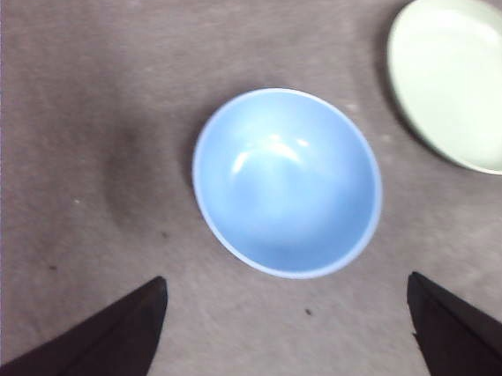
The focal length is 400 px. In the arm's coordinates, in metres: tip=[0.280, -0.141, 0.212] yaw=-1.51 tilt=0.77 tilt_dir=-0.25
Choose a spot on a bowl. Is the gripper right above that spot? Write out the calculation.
Bowl: pixel (288, 182)
Going straight down, the gripper lands at: (219, 319)
Error right in the picture: about 0.048 m
Error up in the picture: about 0.107 m
Picture right, in the arm's axes = (cos(yaw), sin(yaw)) = (cos(-1.51), sin(-1.51)) = (0.061, -0.998)
Picture up, in the arm's axes = (-sin(yaw), cos(yaw)) = (0.998, 0.061)
Move = error right * picture right + error up * picture up = 0.048 * (0.061, -0.998) + 0.107 * (0.998, 0.061) = (0.110, -0.041) m
Target = tip + move = (0.280, -0.141) + (0.110, -0.041) = (0.390, -0.182) m
Distance to move = sqrt(0.110^2 + (-0.041)^2) = 0.117 m
Lined up (within 0.02 m)? 0.117 >= 0.02, so no
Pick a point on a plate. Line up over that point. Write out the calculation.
Plate: pixel (474, 82)
Going straight down, the gripper lands at: (219, 319)
Error right in the picture: about 0.254 m
Error up in the picture: about 0.243 m
Picture right, in the arm's axes = (cos(yaw), sin(yaw)) = (cos(-1.51), sin(-1.51)) = (0.061, -0.998)
Picture up, in the arm's axes = (-sin(yaw), cos(yaw)) = (0.998, 0.061)
Move = error right * picture right + error up * picture up = 0.254 * (0.061, -0.998) + 0.243 * (0.998, 0.061) = (0.258, -0.239) m
Target = tip + move = (0.280, -0.141) + (0.258, -0.239) = (0.538, -0.380) m
Distance to move = sqrt(0.258^2 + (-0.239)^2) = 0.352 m
Already lined up (within 0.02 m)? 0.352 >= 0.02, so no
